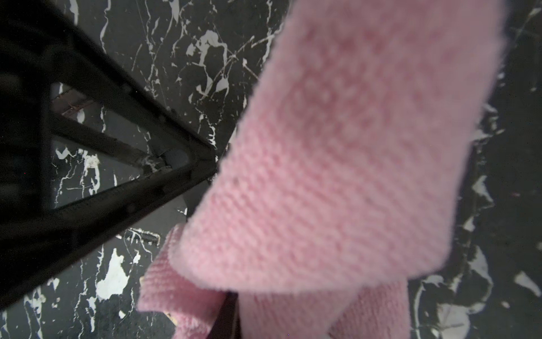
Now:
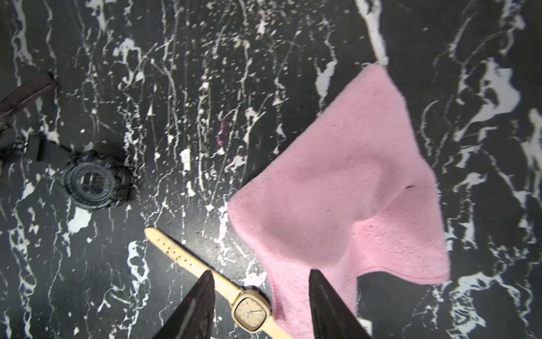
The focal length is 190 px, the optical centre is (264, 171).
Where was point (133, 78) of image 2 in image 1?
[211, 87]
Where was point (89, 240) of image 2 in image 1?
[122, 314]
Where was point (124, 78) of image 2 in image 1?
[198, 87]
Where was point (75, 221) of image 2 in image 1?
[106, 283]
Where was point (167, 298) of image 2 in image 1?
out of view
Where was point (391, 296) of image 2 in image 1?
out of view
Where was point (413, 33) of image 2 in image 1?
out of view
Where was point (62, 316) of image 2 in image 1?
out of view
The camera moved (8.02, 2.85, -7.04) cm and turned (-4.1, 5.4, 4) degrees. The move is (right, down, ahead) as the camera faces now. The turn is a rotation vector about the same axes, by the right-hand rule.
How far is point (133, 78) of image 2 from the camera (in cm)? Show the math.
Same point in image 1: (211, 87)
Lens distortion: small, but non-square pixels can throw off triangulation
Estimated depth ~ 19.0 cm
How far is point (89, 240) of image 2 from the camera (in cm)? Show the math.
Same point in image 1: (122, 314)
Lens distortion: small, but non-square pixels can throw off triangulation
Estimated depth ~ 21.3 cm
